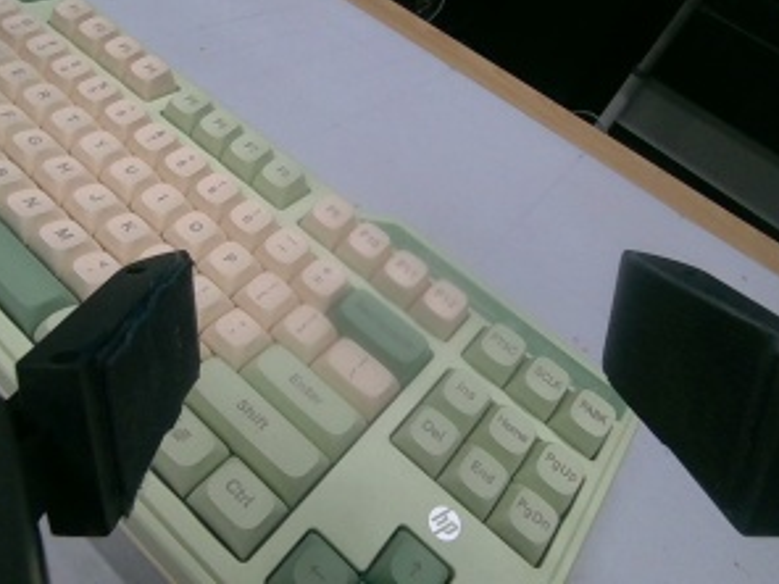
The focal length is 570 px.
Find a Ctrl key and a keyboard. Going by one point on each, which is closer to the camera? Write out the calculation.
Ctrl key: pixel (240, 509), depth ≈ 15.3 cm
Keyboard: pixel (393, 445), depth ≈ 18.5 cm
Comparison: 15.3 < 18.5
Answer: Ctrl key
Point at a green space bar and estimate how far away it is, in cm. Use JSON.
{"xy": [27, 290], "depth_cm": 17.9}
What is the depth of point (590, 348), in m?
0.28
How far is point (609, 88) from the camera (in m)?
1.56
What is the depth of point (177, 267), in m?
0.09
